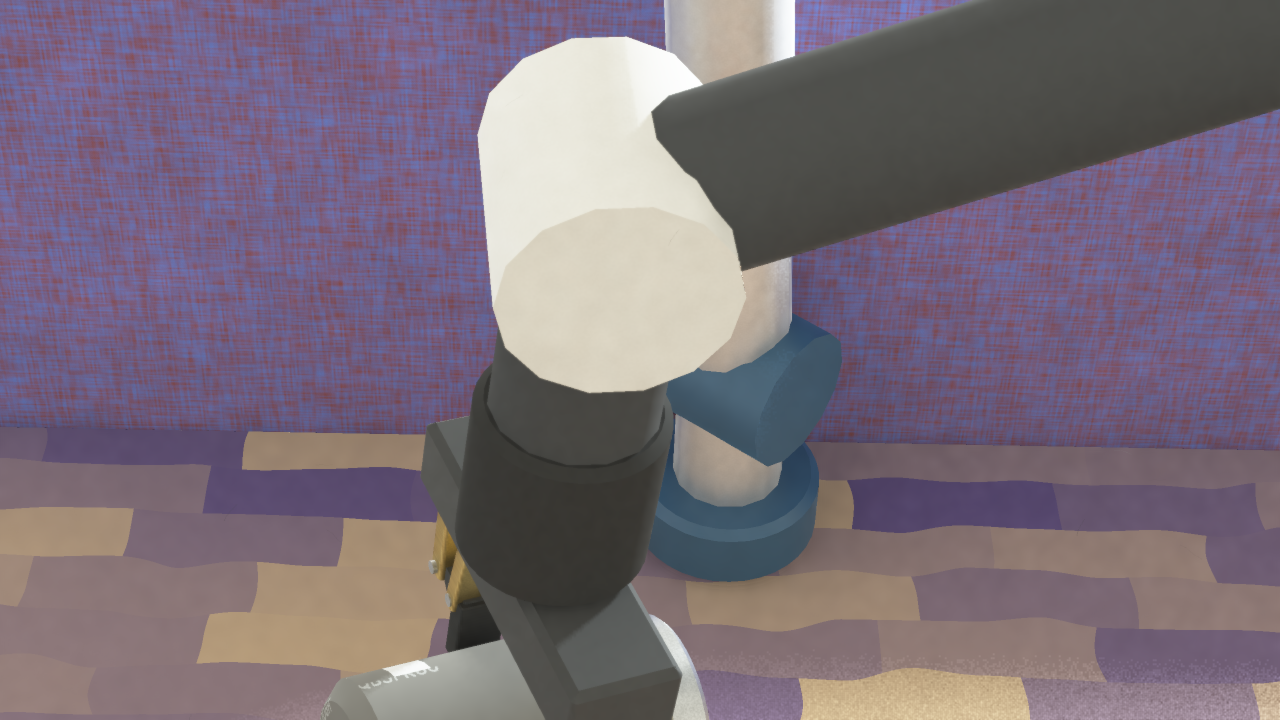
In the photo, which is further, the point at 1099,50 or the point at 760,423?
the point at 760,423

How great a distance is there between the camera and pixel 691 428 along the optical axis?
1175 mm

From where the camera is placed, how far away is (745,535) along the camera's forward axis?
118.8 cm

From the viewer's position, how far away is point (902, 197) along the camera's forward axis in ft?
2.20

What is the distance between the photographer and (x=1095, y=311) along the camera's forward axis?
48.09 inches

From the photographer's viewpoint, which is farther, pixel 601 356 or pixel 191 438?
pixel 191 438

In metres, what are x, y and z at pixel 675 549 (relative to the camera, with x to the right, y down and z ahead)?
(0.016, 0.087, 1.202)

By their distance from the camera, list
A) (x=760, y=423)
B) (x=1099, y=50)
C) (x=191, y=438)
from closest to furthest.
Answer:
1. (x=1099, y=50)
2. (x=760, y=423)
3. (x=191, y=438)

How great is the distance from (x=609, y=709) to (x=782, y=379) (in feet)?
1.30

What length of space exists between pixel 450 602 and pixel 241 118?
364 millimetres

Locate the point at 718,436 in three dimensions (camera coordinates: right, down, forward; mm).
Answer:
(34, 34, 1155)

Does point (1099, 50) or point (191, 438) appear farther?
point (191, 438)

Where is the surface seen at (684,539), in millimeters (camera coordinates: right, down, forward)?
(20, 81, 1193)

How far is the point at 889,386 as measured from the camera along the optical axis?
1.25 metres

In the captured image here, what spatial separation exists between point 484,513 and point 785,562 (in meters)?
0.48

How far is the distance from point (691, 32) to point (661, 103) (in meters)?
0.32

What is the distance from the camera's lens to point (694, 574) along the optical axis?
3.958ft

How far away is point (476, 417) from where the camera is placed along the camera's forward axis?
2.423 ft

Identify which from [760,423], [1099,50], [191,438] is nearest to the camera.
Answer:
[1099,50]

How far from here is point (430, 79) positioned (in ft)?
3.70

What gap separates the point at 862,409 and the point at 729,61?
306 mm

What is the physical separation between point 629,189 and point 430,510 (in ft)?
1.97

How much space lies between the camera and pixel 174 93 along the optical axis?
1.13 meters
